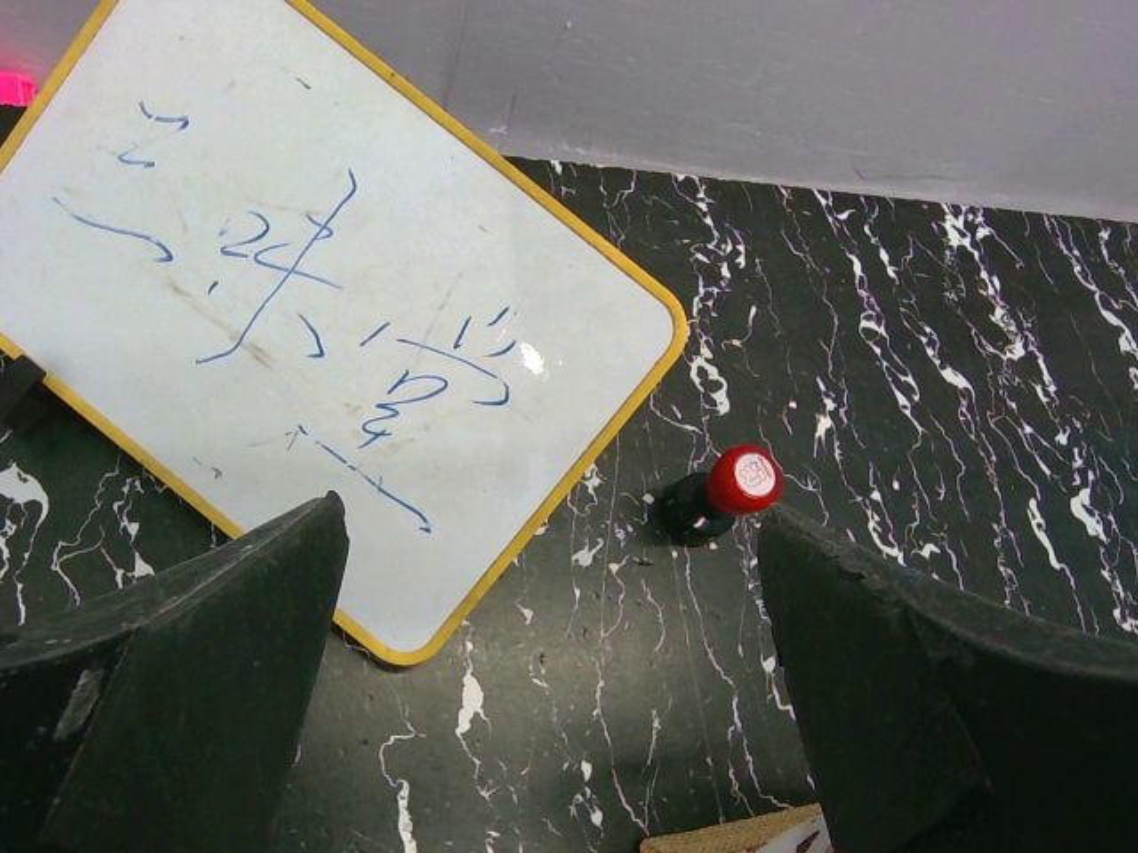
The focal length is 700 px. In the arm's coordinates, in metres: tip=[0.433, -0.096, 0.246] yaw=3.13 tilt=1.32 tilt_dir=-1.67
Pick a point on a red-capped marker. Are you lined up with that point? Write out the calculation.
Red-capped marker: pixel (701, 505)
Going straight down, the gripper lands at: (422, 642)
Offset right in the image ≈ 0.148 m
Offset up in the image ≈ 0.082 m
Image right, in the arm's axes = (cos(yaw), sin(yaw)) = (cos(3.13), sin(3.13)) = (-1.000, 0.012)
Image up, in the arm's axes = (-sin(yaw), cos(yaw)) = (-0.012, -1.000)
Move = offset right × image right + offset up × image up = 0.148 × (-1.000, 0.012) + 0.082 × (-0.012, -1.000) = (-0.149, -0.080) m
Goal = tip + move = (0.433, -0.096) + (-0.149, -0.080) = (0.284, -0.176) m
Length of the move = √((-0.149)² + (-0.080)²) = 0.169 m
Lined up (within 0.02 m)? 0.169 ≥ 0.02, so no
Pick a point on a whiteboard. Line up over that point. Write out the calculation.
Whiteboard: pixel (297, 292)
Going straight down, the gripper lands at: (422, 642)
Offset right in the image ≈ -0.076 m
Offset up in the image ≈ 0.140 m
Image right, in the arm's axes = (cos(yaw), sin(yaw)) = (cos(3.13), sin(3.13)) = (-1.000, 0.012)
Image up, in the arm's axes = (-sin(yaw), cos(yaw)) = (-0.012, -1.000)
Move = offset right × image right + offset up × image up = -0.076 × (-1.000, 0.012) + 0.140 × (-0.012, -1.000) = (0.074, -0.141) m
Goal = tip + move = (0.433, -0.096) + (0.074, -0.141) = (0.507, -0.237) m
Length of the move = √(0.074² + (-0.141)²) = 0.159 m
Lined up before the move (within 0.02 m)? 0.159 ≥ 0.02, so no
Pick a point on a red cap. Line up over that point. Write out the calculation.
Red cap: pixel (744, 480)
Going straight down, the gripper lands at: (422, 642)
Offset right in the image ≈ 0.148 m
Offset up in the image ≈ 0.081 m
Image right, in the arm's axes = (cos(yaw), sin(yaw)) = (cos(3.13), sin(3.13)) = (-1.000, 0.012)
Image up, in the arm's axes = (-sin(yaw), cos(yaw)) = (-0.012, -1.000)
Move = offset right × image right + offset up × image up = 0.148 × (-1.000, 0.012) + 0.081 × (-0.012, -1.000) = (-0.149, -0.079) m
Goal = tip + move = (0.433, -0.096) + (-0.149, -0.079) = (0.284, -0.175) m
Length of the move = √((-0.149)² + (-0.079)²) = 0.169 m
Lined up before the move (within 0.02 m)? 0.169 ≥ 0.02, so no
